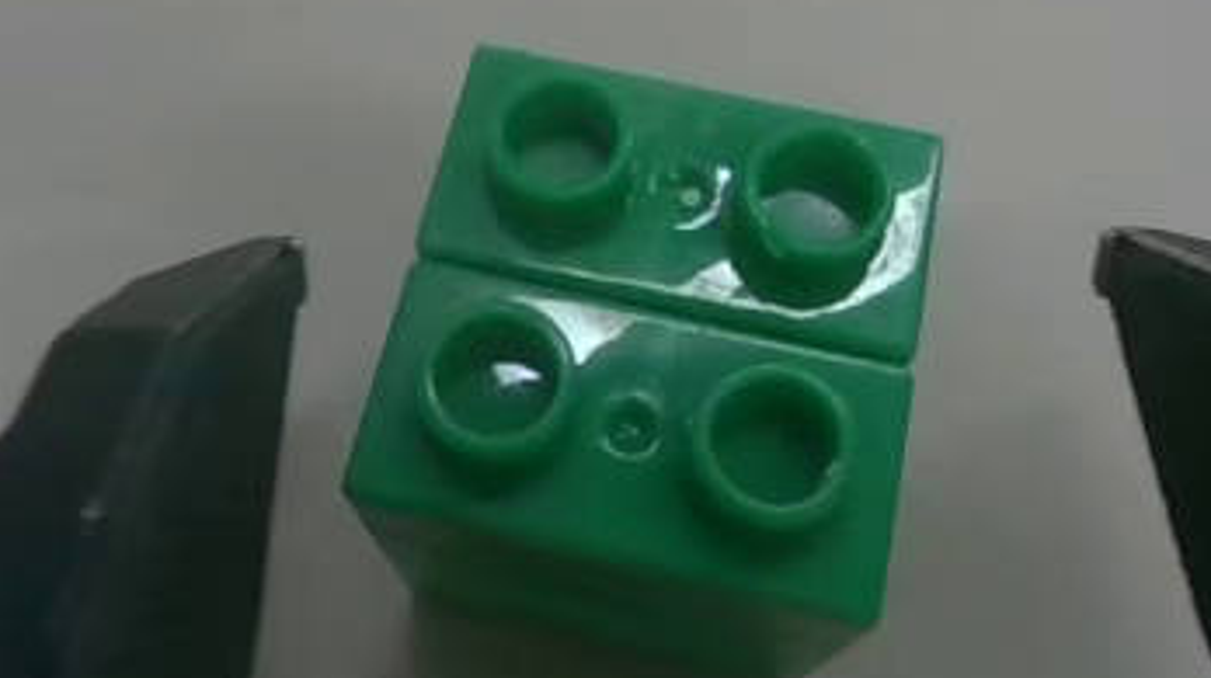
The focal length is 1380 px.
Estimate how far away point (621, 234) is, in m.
0.091
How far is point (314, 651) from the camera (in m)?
0.099
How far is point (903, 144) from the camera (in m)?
0.092
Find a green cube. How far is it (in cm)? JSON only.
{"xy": [659, 380], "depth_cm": 8.5}
